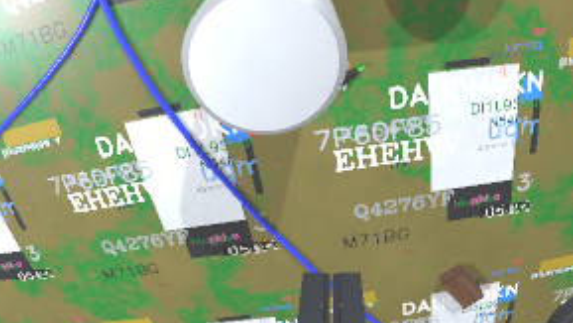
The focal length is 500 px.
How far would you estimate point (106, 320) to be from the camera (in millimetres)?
460

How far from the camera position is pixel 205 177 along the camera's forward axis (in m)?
0.374

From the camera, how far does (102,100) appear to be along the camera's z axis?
34.1 cm

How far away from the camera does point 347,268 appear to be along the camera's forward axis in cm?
42.2

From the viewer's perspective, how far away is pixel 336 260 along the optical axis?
0.417 meters

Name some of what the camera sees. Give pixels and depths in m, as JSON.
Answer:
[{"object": "block", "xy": [460, 286], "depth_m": 0.415}, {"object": "can", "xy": [266, 46], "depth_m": 0.210}]
